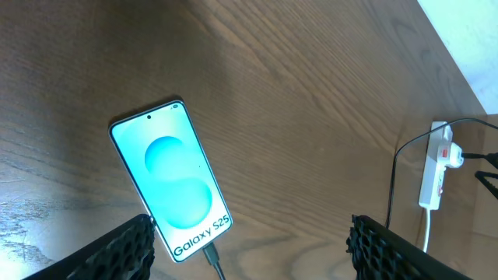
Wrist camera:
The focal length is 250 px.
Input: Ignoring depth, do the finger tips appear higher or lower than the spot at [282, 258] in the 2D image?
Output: higher
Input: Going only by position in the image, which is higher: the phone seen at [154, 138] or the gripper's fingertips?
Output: the phone seen at [154, 138]
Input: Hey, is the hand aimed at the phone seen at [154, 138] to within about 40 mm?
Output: nope
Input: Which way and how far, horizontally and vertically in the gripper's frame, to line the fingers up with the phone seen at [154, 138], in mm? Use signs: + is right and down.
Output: (-86, 26)
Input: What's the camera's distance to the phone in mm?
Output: 225
